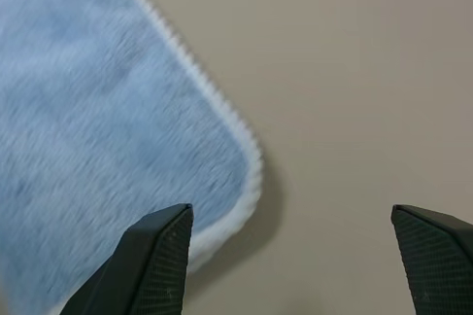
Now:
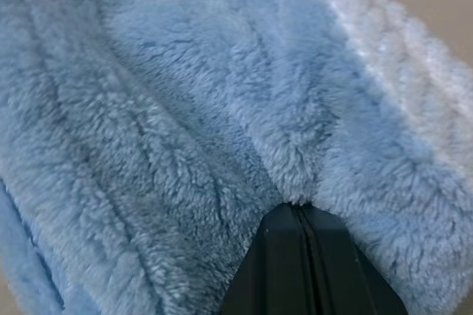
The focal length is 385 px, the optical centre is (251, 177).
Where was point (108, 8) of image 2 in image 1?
out of view
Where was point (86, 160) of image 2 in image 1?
out of view
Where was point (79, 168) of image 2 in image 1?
out of view
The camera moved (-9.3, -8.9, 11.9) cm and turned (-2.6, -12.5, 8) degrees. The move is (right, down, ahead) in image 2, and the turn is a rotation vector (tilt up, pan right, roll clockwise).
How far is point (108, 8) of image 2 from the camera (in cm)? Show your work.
In image 1: out of view, so can't triangulate
Depth ≈ 9.8 cm
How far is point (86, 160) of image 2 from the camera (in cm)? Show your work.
In image 1: out of view, so can't triangulate
Depth ≈ 7.5 cm
